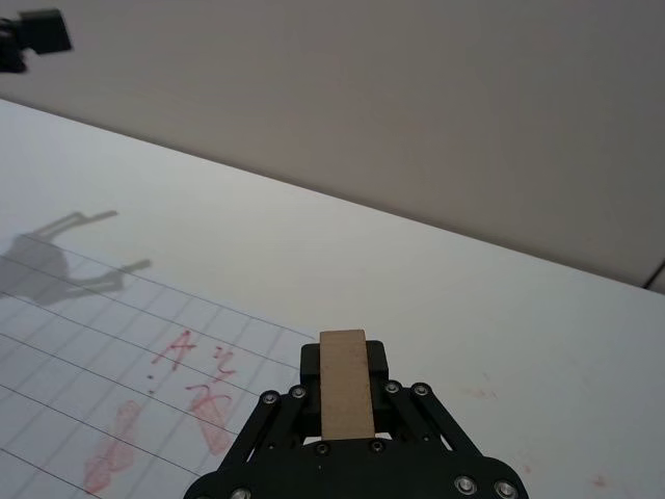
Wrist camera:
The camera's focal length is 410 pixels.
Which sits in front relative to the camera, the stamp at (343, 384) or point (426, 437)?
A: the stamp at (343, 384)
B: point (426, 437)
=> B
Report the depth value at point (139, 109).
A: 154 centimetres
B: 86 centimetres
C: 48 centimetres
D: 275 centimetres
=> C
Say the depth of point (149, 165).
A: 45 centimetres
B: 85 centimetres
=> A
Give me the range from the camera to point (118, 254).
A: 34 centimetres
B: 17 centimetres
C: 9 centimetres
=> A
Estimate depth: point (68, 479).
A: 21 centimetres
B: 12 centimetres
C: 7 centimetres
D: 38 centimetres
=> A
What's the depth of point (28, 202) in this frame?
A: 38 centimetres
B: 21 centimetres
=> A
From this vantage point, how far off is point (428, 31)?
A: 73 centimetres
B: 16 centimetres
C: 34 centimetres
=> C
